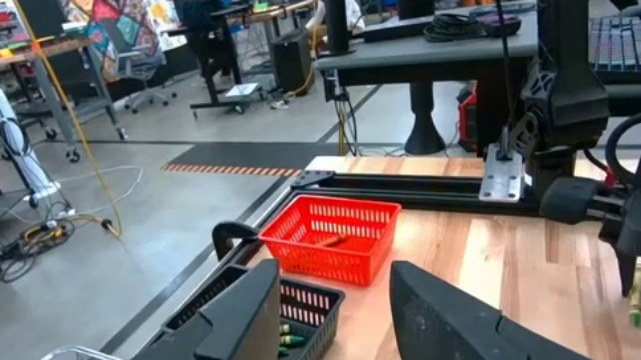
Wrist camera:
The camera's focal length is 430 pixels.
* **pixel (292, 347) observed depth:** 42.7 cm.
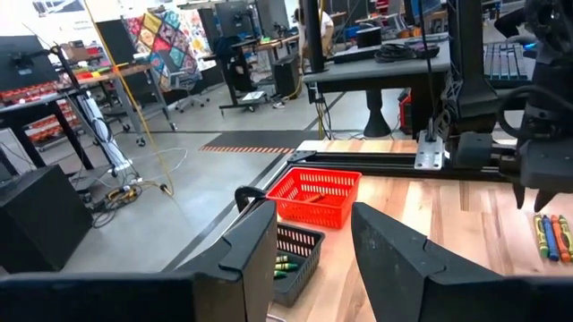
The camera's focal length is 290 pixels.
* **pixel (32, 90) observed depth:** 258.7 cm.
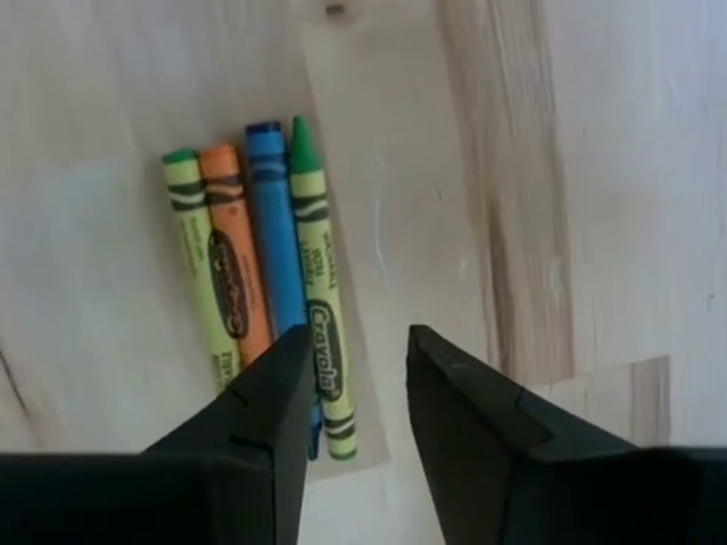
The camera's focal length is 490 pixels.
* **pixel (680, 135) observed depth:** 13.2 cm.
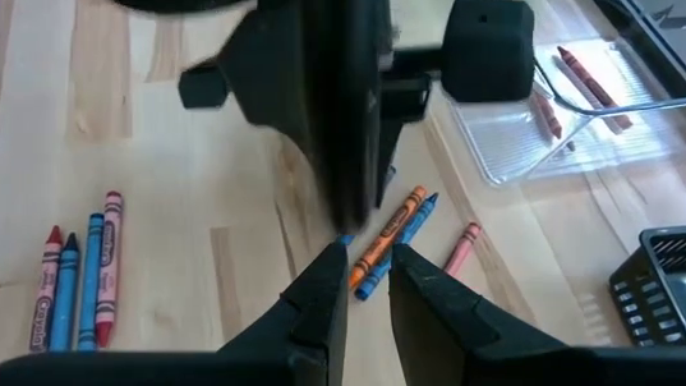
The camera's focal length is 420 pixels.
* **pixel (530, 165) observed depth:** 31.7 cm.
